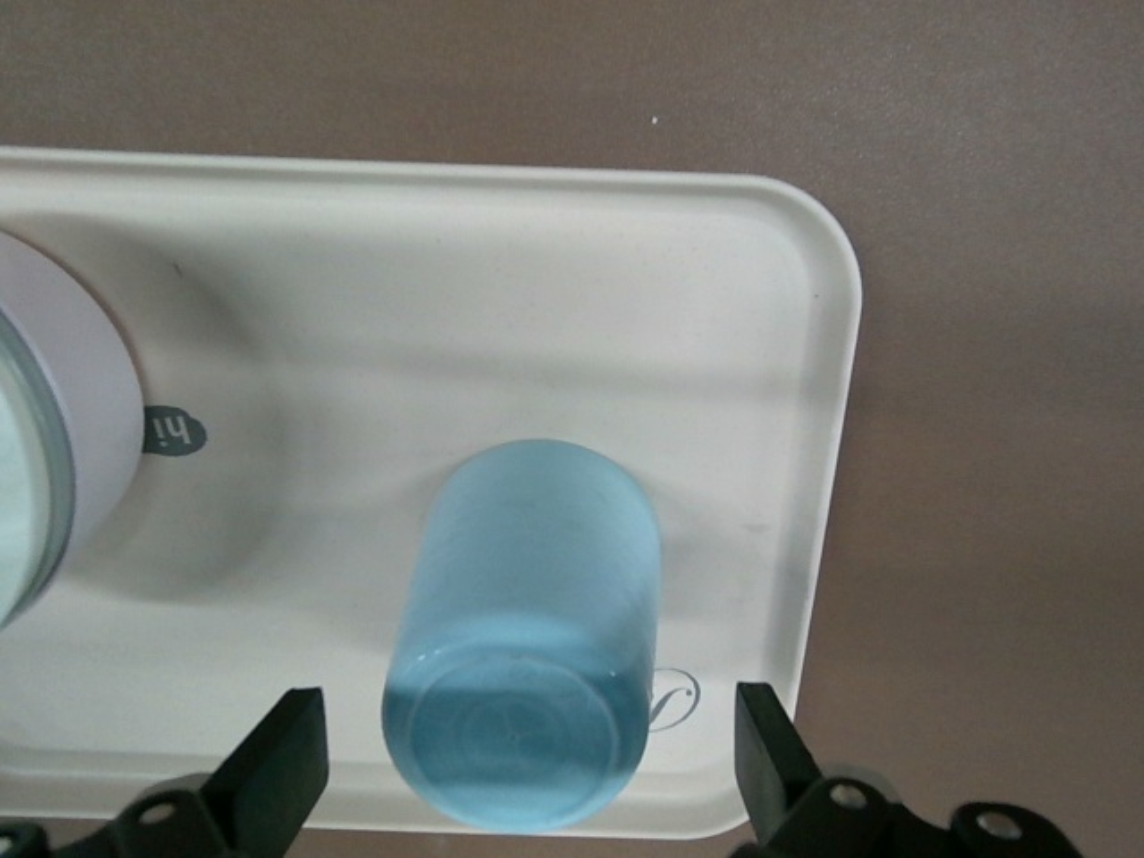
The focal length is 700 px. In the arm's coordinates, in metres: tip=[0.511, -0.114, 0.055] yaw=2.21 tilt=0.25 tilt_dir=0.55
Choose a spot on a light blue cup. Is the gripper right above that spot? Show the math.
Light blue cup: at (519, 683)
Where the gripper would land: (534, 698)
Error right in the image ≈ 0.000 m
Error up in the image ≈ 0.026 m
Image right, in the arm's axes = (cos(yaw), sin(yaw)) = (cos(2.21), sin(2.21)) = (-0.597, 0.803)
Image up, in the arm's axes = (-sin(yaw), cos(yaw)) = (-0.803, -0.597)
Move = error right × image right + error up × image up = 0.000 × (-0.597, 0.803) + 0.026 × (-0.803, -0.597) = (-0.021, -0.016) m
Target = tip + move = (0.511, -0.114) + (-0.021, -0.016) = (0.490, -0.130) m
Length of the move = √((-0.021)² + (-0.016)²) = 0.026 m
Lined up (within 0.02 m)? 0.026 ≥ 0.02, so no
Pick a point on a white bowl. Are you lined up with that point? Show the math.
White bowl: at (68, 383)
Where the gripper would land: (534, 698)
Error right in the image ≈ -0.110 m
Error up in the image ≈ 0.073 m
Image right, in the arm's axes = (cos(yaw), sin(yaw)) = (cos(2.21), sin(2.21)) = (-0.597, 0.803)
Image up, in the arm's axes = (-sin(yaw), cos(yaw)) = (-0.803, -0.597)
Move = error right × image right + error up × image up = -0.110 × (-0.597, 0.803) + 0.073 × (-0.803, -0.597) = (0.007, -0.132) m
Target = tip + move = (0.511, -0.114) + (0.007, -0.132) = (0.518, -0.246) m
Length of the move = √(0.007² + (-0.132)²) = 0.132 m
Lined up (within 0.02 m)? 0.132 ≥ 0.02, so no
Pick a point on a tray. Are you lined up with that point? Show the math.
Tray: at (344, 326)
Where the gripper would land: (534, 698)
Error right in the image ≈ -0.057 m
Error up in the image ≈ 0.079 m
Image right, in the arm's axes = (cos(yaw), sin(yaw)) = (cos(2.21), sin(2.21)) = (-0.597, 0.803)
Image up, in the arm's axes = (-sin(yaw), cos(yaw)) = (-0.803, -0.597)
Move = error right × image right + error up × image up = -0.057 × (-0.597, 0.803) + 0.079 × (-0.803, -0.597) = (-0.029, -0.093) m
Target = tip + move = (0.511, -0.114) + (-0.029, -0.093) = (0.482, -0.207) m
Length of the move = √((-0.029)² + (-0.093)²) = 0.097 m
Lined up (within 0.02 m)? 0.097 ≥ 0.02, so no
